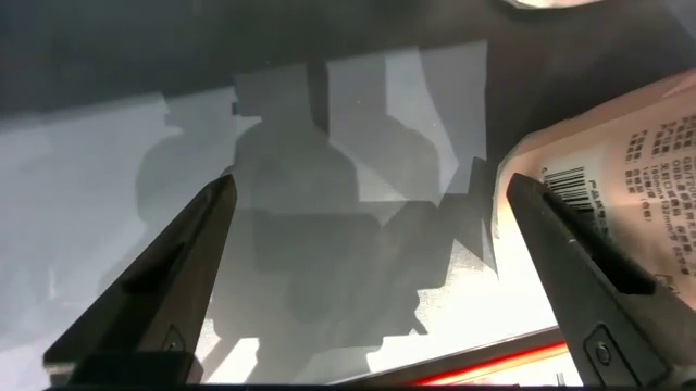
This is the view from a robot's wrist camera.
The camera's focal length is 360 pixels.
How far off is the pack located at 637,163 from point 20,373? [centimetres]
approximately 21.6 centimetres

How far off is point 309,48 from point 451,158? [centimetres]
approximately 8.1 centimetres

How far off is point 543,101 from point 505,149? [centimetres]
approximately 3.0 centimetres

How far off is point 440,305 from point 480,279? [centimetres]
approximately 2.0 centimetres

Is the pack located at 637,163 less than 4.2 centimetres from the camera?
no

